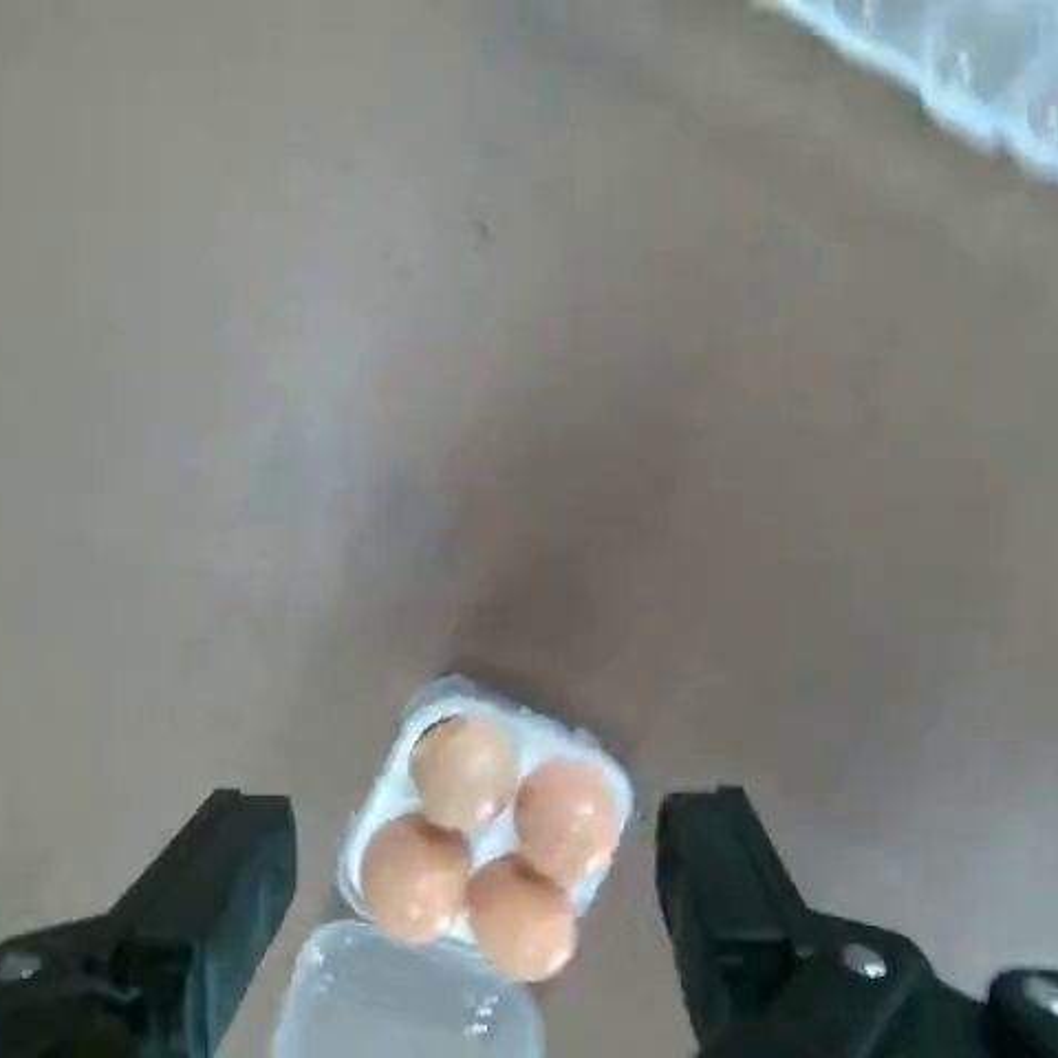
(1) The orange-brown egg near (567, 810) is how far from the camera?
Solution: 12.9 inches
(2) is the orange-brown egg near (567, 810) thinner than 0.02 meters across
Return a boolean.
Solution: false
